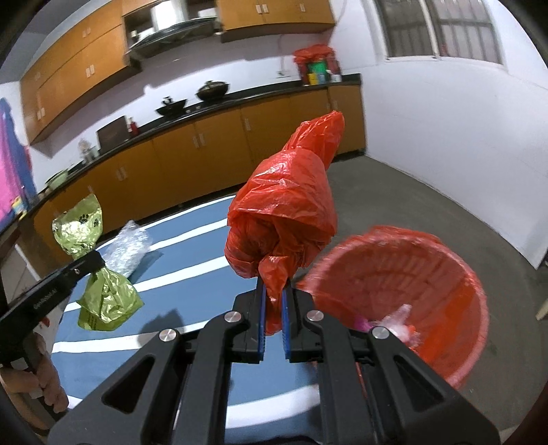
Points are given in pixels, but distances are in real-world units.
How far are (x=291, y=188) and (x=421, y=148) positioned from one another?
165.6cm

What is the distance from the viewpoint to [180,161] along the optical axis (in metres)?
1.553

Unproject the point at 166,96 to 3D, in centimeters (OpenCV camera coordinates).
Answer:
(-108.6, -128.2, 164.9)

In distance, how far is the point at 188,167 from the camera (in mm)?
1599

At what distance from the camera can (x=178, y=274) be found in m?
0.358

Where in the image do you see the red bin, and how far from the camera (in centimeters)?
[411, 294], 33.4 centimeters

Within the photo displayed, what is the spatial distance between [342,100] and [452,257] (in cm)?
181.2

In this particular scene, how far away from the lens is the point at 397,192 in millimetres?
1319

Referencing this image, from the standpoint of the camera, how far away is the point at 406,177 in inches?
57.67

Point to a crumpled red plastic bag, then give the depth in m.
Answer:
(284,212), 0.095 m

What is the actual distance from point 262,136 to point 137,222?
1408mm

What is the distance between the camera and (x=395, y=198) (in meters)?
1.256

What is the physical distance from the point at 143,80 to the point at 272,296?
243.1 cm

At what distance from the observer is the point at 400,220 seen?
1.070m

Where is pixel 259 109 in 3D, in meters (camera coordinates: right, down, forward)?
(-0.111, -0.904, 1.510)

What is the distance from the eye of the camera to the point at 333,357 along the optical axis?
5.3 centimetres

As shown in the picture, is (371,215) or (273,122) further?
(273,122)

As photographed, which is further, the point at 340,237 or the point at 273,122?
the point at 273,122

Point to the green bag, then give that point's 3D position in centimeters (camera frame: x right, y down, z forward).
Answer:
(109, 301), at (-15.4, 7.4, 14.3)

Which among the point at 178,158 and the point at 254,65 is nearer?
the point at 178,158
